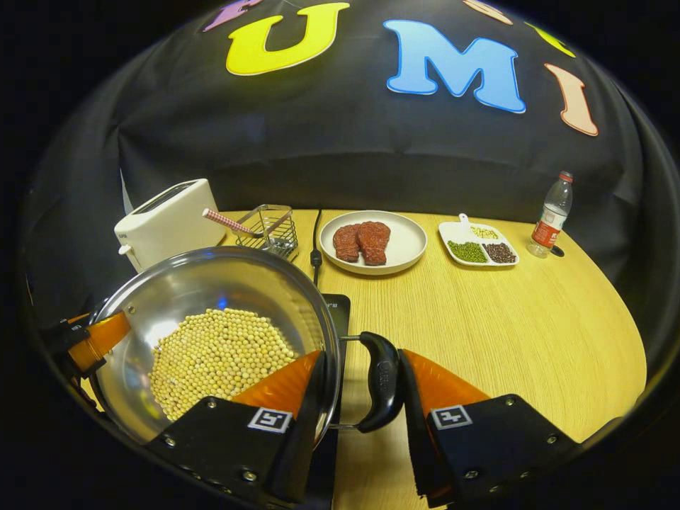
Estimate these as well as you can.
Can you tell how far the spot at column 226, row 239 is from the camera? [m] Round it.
0.46 meters
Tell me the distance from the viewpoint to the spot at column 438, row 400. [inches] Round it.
3 inches
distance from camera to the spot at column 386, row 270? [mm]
344 millimeters
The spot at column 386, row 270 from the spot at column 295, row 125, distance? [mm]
421 millimeters
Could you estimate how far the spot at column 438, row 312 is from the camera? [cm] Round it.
29 centimeters
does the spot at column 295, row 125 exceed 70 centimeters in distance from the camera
Nope
